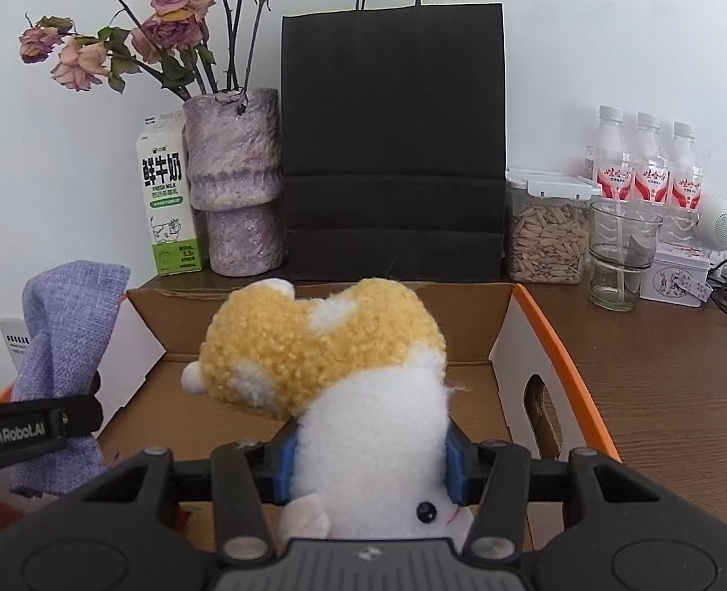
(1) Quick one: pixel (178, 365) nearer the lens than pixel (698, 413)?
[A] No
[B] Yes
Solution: A
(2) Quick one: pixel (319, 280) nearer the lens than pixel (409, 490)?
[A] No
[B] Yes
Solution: A
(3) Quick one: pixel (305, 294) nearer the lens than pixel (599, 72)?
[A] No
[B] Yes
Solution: B
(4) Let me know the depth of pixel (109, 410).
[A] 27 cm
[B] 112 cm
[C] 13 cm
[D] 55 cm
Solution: A
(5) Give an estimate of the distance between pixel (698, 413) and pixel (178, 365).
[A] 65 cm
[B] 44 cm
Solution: B
